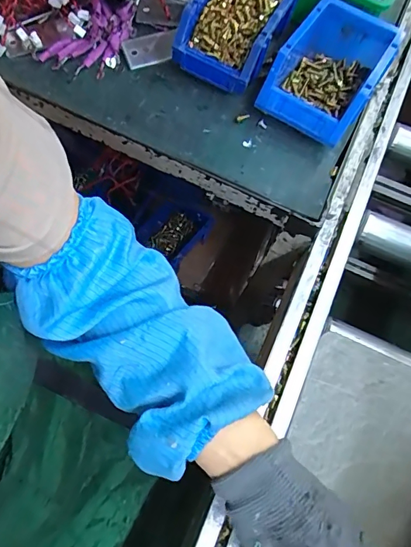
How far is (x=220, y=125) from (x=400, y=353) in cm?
32.4

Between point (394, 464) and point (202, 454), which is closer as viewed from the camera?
point (202, 454)

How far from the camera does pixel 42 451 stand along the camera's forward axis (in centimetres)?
41.9

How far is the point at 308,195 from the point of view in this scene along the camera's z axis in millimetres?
484

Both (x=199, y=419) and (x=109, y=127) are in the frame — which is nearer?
(x=199, y=419)

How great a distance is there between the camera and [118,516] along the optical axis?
1.675 feet

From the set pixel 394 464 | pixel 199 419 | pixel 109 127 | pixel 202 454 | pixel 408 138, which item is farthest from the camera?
pixel 408 138

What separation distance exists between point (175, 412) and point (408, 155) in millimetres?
490

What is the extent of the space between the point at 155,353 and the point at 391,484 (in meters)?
0.259

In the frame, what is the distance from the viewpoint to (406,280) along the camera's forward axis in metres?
1.171

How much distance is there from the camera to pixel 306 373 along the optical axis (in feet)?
1.444

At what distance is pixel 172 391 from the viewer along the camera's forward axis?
0.308 meters

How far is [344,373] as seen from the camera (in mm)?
438

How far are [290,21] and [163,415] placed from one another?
0.559 metres

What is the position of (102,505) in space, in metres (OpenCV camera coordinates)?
(-0.121, 0.267, 0.509)

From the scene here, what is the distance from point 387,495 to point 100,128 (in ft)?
1.540

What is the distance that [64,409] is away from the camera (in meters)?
0.441

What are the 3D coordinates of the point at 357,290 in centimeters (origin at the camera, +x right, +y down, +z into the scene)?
(41.8, 4.3, 120.4)

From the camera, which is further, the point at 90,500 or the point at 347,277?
the point at 347,277

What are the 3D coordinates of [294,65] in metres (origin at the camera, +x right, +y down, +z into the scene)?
(0.110, -0.258, 0.516)

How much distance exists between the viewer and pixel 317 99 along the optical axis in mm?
516

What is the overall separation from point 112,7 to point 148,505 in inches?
25.04

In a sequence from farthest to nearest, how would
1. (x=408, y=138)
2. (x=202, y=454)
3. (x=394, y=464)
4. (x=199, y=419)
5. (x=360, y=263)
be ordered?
1. (x=360, y=263)
2. (x=408, y=138)
3. (x=394, y=464)
4. (x=202, y=454)
5. (x=199, y=419)
